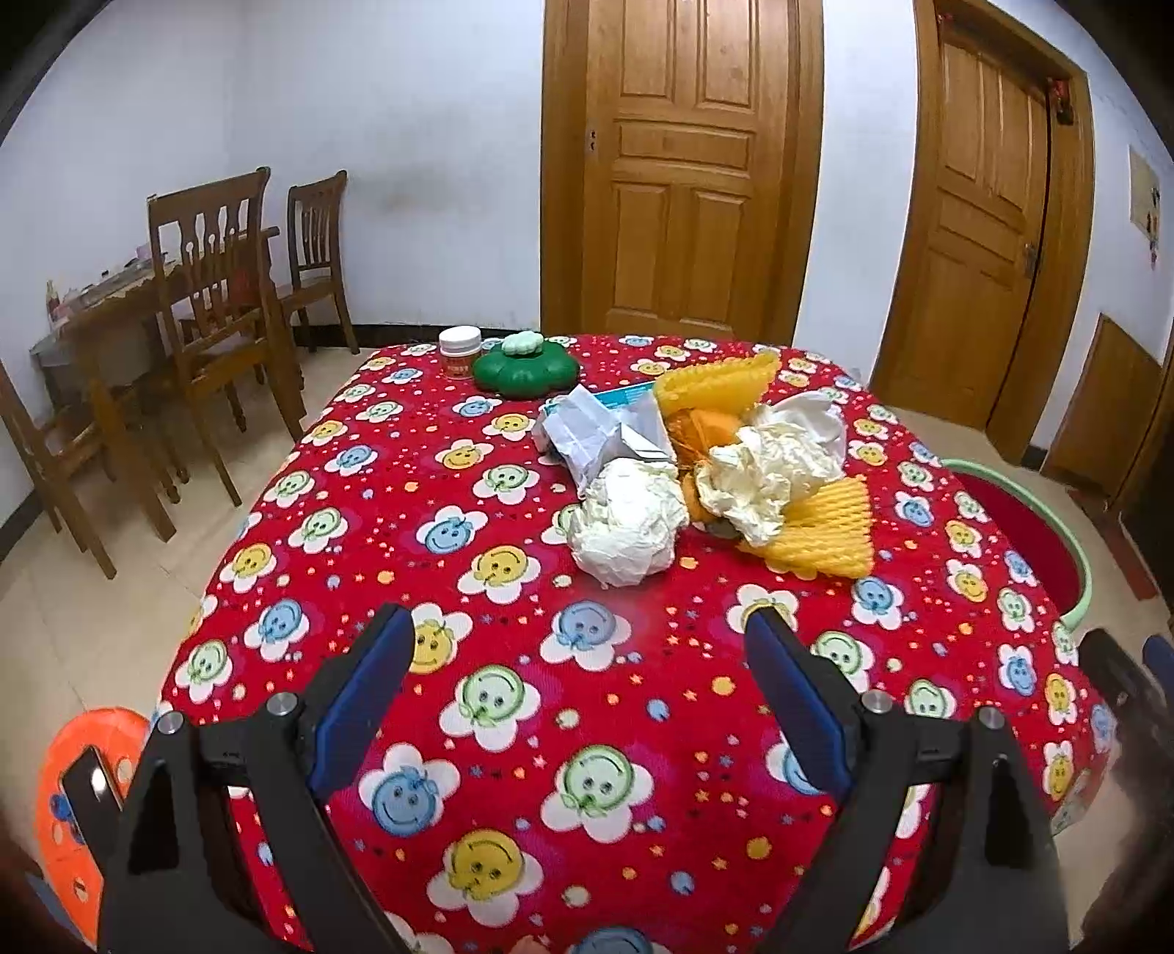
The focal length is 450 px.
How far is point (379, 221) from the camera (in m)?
1.587
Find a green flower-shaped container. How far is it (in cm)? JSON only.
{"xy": [527, 376], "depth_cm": 37.3}
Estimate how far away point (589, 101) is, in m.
1.299
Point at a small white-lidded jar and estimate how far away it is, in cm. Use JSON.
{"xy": [458, 343], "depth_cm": 39.0}
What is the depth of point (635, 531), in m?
0.197
